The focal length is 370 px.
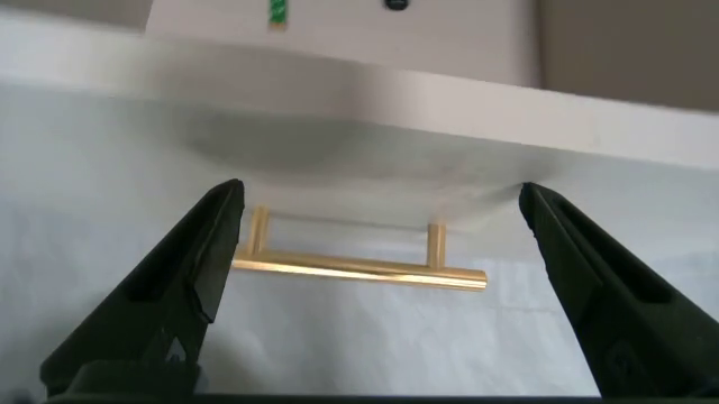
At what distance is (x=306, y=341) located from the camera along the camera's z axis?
17.23 inches

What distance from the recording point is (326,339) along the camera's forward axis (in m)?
0.439

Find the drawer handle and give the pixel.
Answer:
(357, 269)
